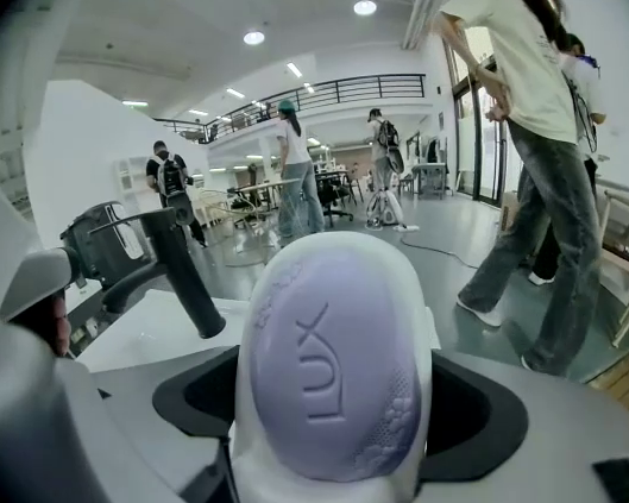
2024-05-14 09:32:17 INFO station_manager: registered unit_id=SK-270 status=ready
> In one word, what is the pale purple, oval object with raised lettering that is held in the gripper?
Soap
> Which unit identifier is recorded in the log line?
The identifier is SK-270.
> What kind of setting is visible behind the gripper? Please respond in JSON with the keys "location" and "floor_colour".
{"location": "large indoor workspace", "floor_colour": "grey"}
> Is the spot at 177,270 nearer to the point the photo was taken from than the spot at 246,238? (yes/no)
Yes.
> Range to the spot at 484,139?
About 2.22m.
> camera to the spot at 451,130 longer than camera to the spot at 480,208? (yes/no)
Yes.
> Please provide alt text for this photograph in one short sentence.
A gripper holds a lilac bar embossed with letters while several people stand and walk in a bright room.
